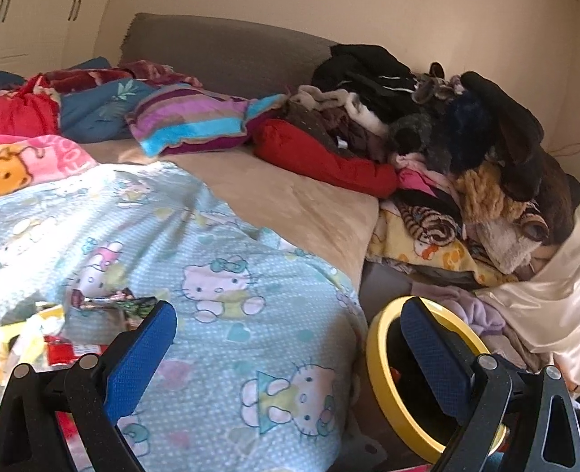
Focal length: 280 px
Say the depth of the surface at 246,284.
36.1 cm

Say the depth of the surface at 329,227.
62.0 cm

Say the depth of the surface at 193,355.
24.8 cm

Say the depth of the surface at 282,204.
64.1 cm

Say the depth of the surface at 310,218.
62.3 cm

Say the depth of the surface at 360,459.
27.0 cm

Give me the depth of the surface at 99,270.
28.6 cm

